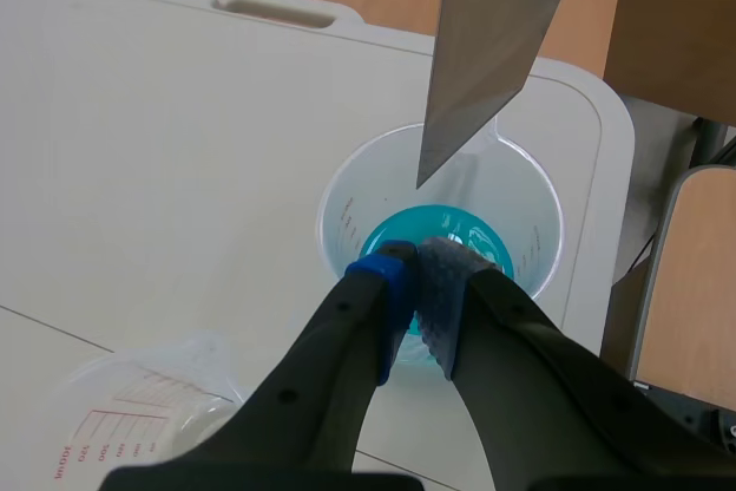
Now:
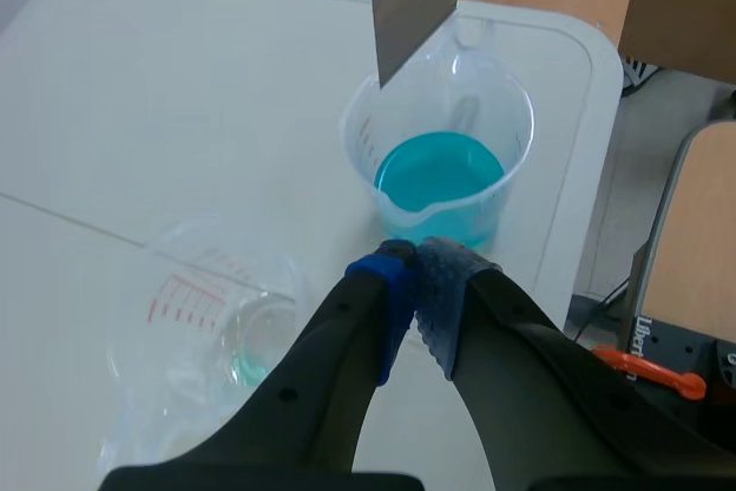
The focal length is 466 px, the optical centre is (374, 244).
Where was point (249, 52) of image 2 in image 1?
[204, 92]
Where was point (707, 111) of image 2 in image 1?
[670, 137]
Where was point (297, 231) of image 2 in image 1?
[260, 319]
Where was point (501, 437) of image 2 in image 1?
on the gripper
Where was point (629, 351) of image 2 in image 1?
hidden
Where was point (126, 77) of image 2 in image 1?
[55, 116]
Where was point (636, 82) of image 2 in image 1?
hidden
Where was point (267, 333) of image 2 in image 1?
hidden
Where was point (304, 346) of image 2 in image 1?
on the gripper
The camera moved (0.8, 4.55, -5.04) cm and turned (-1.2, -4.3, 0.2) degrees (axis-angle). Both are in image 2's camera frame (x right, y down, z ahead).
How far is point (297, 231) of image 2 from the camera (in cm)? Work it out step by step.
In image 1: (260, 319)
Lens distortion: small
With the camera's turn undone = (260, 319) rotated by (1.2, 4.3, -0.2) degrees = (297, 308)
Disparity in y = 308 − 231 = 77 px
Pixels from centre = 308 − 244 = 64 px
Depth = (focal length × move down − pixels from centre × move ahead) / disparity = (466 × 4.55 − 64 × (-5.04)) / 77 = (2120.3 − (-322.56)) / 77 = 2442.86 / 77 = 31.7 cm
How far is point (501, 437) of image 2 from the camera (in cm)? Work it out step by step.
In image 1: it moves with the camera, so can't triangulate
Depth ≈ 8.9 cm
